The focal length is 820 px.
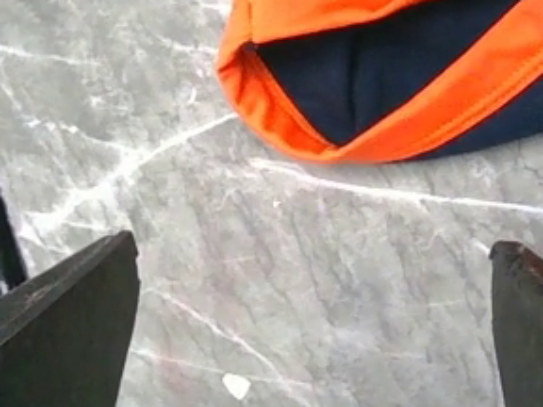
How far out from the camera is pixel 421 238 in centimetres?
25.7

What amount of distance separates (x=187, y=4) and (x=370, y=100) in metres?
0.071

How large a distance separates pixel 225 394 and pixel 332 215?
80 mm

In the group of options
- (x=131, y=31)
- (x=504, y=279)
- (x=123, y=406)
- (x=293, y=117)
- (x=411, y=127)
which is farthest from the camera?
(x=123, y=406)

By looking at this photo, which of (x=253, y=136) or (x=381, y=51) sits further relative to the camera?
(x=253, y=136)

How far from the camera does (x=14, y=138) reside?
1.012 ft

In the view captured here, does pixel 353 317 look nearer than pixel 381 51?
No

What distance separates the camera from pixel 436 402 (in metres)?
0.268

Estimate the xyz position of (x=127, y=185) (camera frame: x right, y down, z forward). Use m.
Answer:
(-0.050, -0.007, 0.294)

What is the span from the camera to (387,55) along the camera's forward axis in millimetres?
242

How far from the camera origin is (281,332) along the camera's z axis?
0.284 metres

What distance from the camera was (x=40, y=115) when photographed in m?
0.302

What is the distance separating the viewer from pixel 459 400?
0.265m

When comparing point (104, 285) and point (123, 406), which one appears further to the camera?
point (123, 406)

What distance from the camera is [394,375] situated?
0.271m

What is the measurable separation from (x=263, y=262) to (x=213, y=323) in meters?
0.031

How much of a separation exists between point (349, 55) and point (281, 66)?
0.073ft

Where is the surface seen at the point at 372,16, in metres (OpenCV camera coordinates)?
(0.028, -0.052, 0.223)

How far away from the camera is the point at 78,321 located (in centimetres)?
12.0

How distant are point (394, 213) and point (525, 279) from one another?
142mm

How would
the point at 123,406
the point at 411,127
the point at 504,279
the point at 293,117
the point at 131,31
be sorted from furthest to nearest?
1. the point at 123,406
2. the point at 131,31
3. the point at 293,117
4. the point at 411,127
5. the point at 504,279

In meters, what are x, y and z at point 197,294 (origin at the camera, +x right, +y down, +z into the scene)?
(-0.025, 0.032, 0.293)

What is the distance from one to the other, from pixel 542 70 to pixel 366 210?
0.074m
